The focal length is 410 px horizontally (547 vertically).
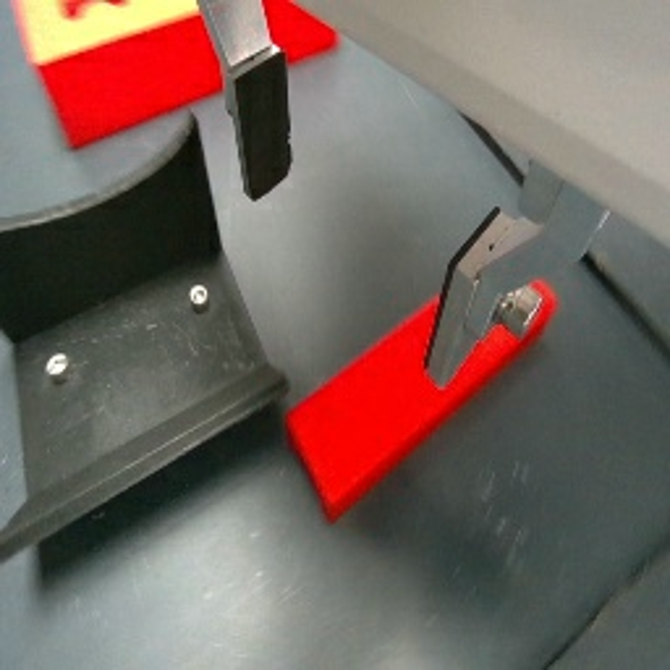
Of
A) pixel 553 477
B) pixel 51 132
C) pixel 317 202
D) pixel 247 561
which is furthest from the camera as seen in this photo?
pixel 51 132

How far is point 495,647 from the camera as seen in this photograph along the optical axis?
17.0cm

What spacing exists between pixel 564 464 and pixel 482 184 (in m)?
0.157

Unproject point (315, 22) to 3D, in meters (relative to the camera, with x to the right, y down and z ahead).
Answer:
(-0.010, -0.196, 0.339)

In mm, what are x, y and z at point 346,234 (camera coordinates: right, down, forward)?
(13, -50, 268)

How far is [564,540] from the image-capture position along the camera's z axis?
0.189 metres

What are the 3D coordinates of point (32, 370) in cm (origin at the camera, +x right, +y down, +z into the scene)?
(-15.3, 1.4, 21.0)

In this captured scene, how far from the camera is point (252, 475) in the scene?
198 mm

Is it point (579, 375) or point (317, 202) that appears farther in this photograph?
point (317, 202)

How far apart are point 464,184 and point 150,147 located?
0.754 feet

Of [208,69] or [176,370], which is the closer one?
[176,370]

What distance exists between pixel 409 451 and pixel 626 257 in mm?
166

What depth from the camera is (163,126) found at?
0.310 metres

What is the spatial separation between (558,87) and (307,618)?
0.552 ft

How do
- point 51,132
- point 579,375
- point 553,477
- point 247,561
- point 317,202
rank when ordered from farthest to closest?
point 51,132 → point 317,202 → point 579,375 → point 553,477 → point 247,561

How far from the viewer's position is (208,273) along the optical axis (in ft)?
0.792

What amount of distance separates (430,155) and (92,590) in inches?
11.28

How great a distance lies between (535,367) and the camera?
228 mm

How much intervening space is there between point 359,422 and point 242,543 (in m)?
0.067

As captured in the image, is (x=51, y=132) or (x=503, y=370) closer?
(x=503, y=370)

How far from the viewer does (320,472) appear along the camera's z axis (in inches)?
6.95

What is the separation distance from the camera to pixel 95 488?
156 mm

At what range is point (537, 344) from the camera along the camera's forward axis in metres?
0.235
